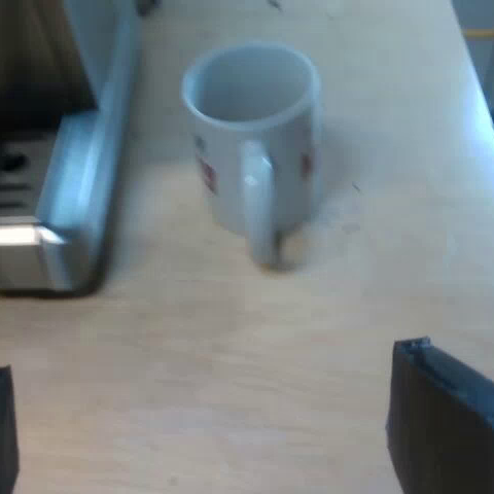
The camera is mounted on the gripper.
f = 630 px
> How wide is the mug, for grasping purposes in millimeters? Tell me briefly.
77 millimetres, roughly.
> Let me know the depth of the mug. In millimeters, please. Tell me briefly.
Around 361 millimetres.
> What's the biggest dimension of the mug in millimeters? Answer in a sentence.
I'd say 136 millimetres.
